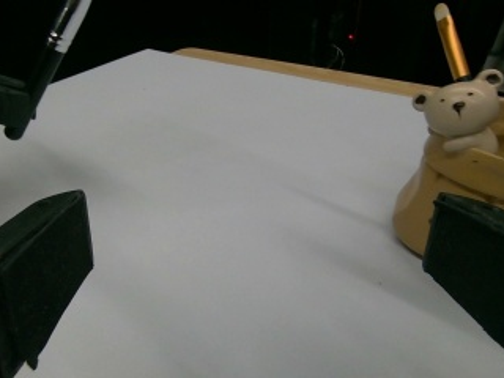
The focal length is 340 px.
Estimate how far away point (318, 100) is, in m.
0.400
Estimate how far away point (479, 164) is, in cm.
15.3
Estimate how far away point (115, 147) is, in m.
0.353
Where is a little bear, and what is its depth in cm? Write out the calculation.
Position in the image: (459, 106)
Edge pixels: (458, 82), (458, 151)
Span in pixels = 151 - 82 = 69 px
Real span ≈ 3.1 cm
Depth = focal length * real span / span in pixels = 340 * 3.1 / 69 = 15.3 cm
